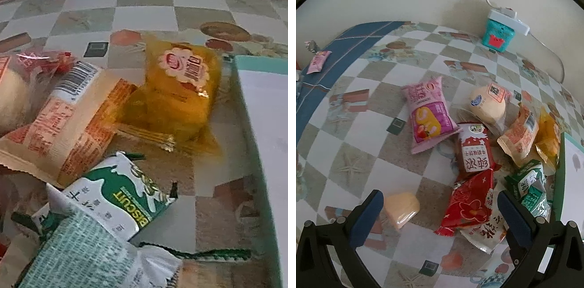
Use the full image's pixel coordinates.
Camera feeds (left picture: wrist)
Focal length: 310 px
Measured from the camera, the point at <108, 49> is 27.9 cm away.
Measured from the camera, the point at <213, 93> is 20.6 cm away.
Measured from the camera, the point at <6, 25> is 33.4 cm away.
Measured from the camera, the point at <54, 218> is 12.3 cm away.
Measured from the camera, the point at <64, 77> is 19.4 cm away.
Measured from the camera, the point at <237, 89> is 20.6 cm away.
